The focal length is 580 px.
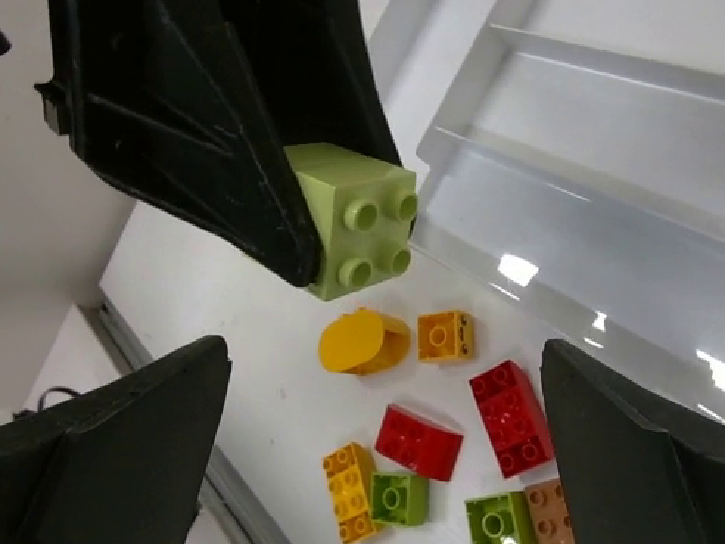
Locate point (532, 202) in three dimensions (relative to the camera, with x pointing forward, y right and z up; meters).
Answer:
(0.378, 0.114, 0.046)

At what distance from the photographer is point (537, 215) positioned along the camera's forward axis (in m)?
0.374

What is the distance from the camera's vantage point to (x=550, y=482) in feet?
1.053

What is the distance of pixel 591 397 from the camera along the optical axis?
10.5 cm

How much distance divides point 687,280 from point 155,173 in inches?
10.73

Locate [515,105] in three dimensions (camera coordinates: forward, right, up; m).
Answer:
(0.407, 0.109, 0.119)

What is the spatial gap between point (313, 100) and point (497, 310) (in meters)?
0.236

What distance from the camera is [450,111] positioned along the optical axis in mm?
413

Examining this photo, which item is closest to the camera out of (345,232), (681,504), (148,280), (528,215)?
(681,504)

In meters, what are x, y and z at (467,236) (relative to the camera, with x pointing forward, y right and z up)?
(0.407, 0.075, 0.025)

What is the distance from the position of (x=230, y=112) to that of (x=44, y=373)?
77.2 centimetres

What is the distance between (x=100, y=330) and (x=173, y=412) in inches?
26.54

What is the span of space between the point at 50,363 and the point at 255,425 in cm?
42.0

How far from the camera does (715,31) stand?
1.062 ft

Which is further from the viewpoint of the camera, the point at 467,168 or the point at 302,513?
the point at 302,513

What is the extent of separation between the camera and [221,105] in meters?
0.145

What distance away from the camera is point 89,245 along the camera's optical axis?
0.767 m

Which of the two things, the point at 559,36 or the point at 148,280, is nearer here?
the point at 559,36

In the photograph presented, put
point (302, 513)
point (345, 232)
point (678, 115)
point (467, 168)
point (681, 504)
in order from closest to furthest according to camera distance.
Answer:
point (681, 504), point (345, 232), point (678, 115), point (467, 168), point (302, 513)

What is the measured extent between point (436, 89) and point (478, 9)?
0.230 ft

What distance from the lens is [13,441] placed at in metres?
0.084

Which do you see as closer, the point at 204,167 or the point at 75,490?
the point at 75,490

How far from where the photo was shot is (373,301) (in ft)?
1.489
